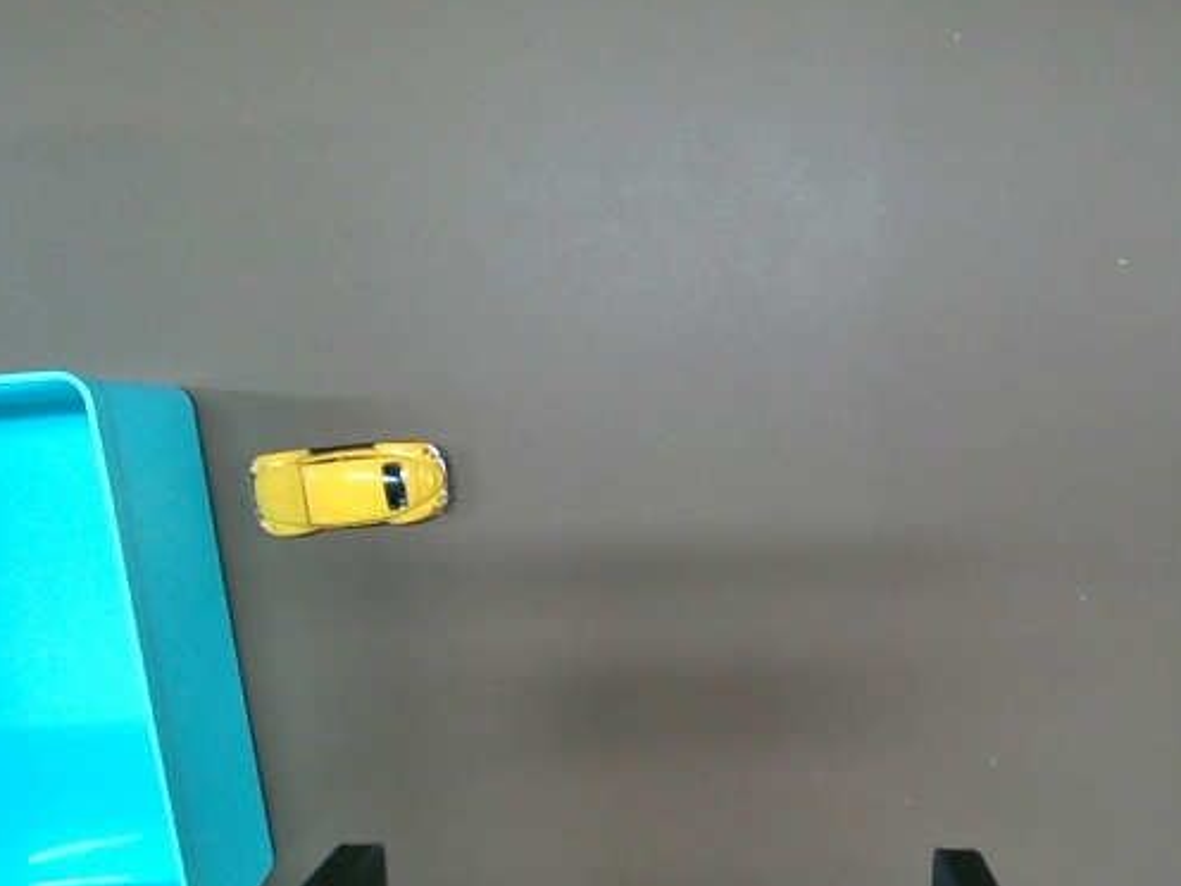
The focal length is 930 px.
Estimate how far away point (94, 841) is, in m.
0.564
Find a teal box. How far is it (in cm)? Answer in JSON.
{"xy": [113, 856], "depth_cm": 56.6}
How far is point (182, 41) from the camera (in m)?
0.487
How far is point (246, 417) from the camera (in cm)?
52.2
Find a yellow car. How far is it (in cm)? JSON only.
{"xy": [384, 482], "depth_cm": 50.3}
